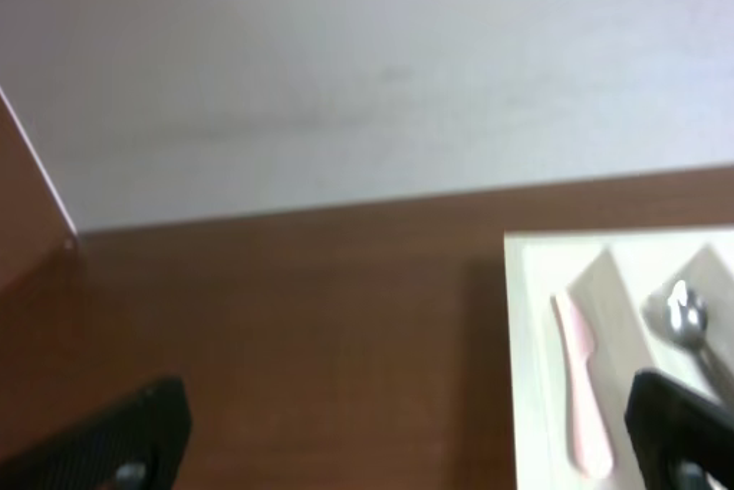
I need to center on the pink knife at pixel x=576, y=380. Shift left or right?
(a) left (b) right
b
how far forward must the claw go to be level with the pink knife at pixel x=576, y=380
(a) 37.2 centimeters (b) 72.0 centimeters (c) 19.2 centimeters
c
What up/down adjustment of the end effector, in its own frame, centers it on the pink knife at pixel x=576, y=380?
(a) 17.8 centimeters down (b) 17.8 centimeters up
a
